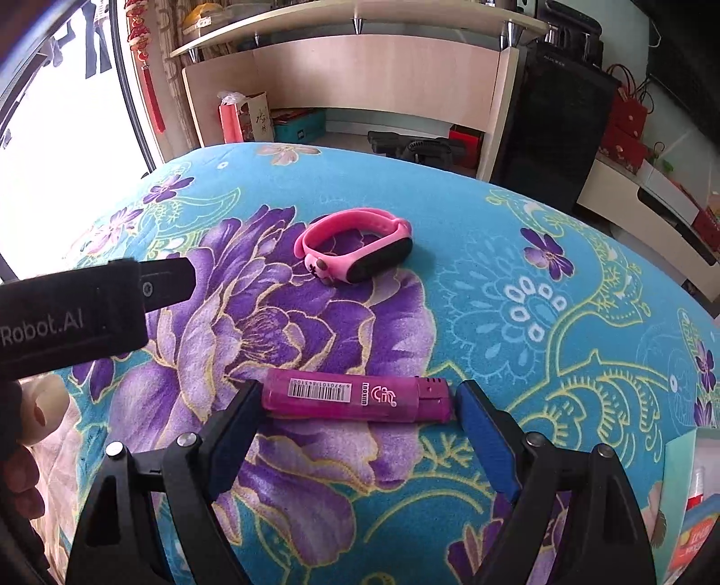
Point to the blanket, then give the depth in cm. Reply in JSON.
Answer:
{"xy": [517, 269], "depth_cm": 15.3}

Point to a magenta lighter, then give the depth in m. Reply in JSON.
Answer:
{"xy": [355, 400], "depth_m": 0.108}

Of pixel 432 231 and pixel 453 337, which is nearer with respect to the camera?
pixel 453 337

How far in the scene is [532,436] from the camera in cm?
6.9

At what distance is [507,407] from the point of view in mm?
109

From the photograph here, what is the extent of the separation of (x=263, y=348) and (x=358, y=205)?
12.2cm

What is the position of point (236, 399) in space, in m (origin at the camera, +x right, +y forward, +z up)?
(-0.047, 0.095, -0.034)

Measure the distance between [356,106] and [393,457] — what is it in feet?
4.622

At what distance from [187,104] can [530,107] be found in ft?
4.664

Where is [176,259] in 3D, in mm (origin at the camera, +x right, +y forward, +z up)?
(-75, 95, 21)

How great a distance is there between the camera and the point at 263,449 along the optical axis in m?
0.103

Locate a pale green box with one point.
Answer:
[688,503]

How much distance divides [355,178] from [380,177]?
0.070ft

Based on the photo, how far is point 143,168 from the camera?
101.0cm

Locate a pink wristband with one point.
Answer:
(355, 245)

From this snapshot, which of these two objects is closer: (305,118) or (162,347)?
(162,347)

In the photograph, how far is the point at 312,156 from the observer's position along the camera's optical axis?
246 millimetres

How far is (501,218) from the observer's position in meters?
0.180

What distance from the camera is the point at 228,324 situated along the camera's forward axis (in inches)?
5.39

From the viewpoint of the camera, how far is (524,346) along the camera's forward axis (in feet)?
0.410

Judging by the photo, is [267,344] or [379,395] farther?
[267,344]
